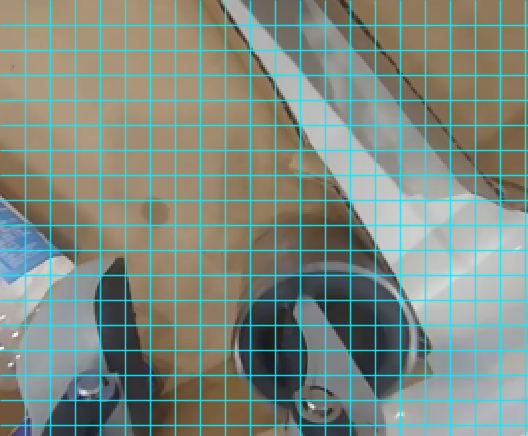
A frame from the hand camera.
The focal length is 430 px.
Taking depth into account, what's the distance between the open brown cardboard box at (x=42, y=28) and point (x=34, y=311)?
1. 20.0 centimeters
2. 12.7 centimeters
2

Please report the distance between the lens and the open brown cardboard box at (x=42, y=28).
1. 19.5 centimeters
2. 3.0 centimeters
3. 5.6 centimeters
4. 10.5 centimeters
1

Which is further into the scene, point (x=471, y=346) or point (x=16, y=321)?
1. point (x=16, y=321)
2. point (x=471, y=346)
2

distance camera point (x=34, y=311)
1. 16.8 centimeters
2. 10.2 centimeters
1

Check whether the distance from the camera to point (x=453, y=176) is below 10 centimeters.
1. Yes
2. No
2

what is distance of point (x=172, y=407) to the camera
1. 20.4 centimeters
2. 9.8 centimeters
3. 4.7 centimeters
1

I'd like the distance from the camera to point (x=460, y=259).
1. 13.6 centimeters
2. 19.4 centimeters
2

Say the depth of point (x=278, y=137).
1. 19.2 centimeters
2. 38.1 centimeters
1

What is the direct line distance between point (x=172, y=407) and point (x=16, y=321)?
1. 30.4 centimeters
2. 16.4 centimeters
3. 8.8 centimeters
3

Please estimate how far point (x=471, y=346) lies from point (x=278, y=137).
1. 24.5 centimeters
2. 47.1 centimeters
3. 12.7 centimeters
3

